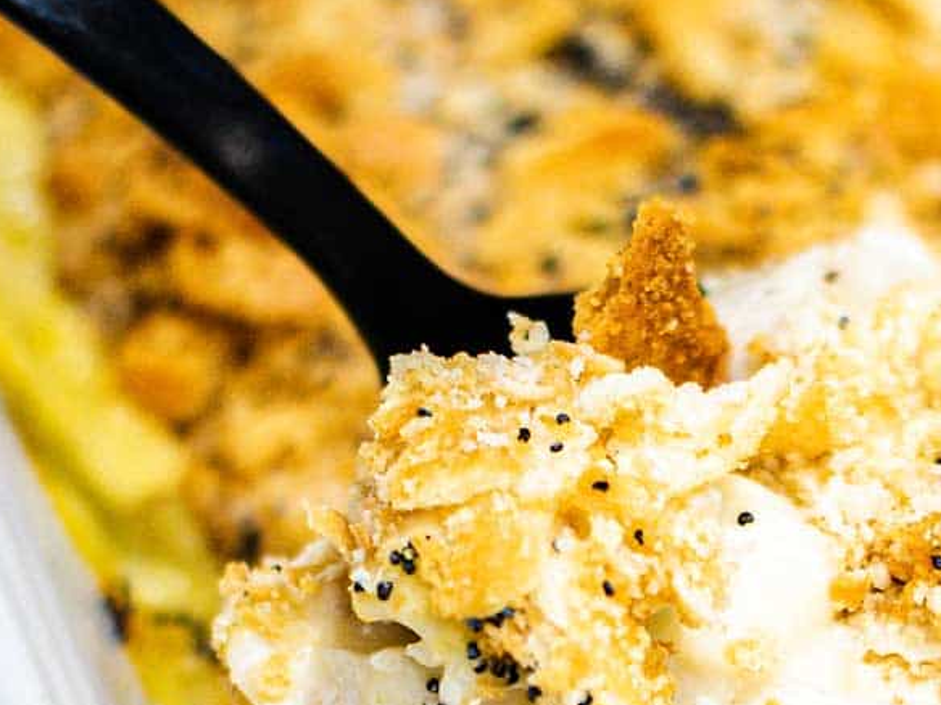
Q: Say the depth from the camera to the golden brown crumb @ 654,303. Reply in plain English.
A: Close to 9.5 in.
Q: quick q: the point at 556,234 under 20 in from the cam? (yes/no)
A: Yes
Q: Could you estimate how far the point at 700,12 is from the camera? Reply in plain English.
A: It's about 11.1 in away.
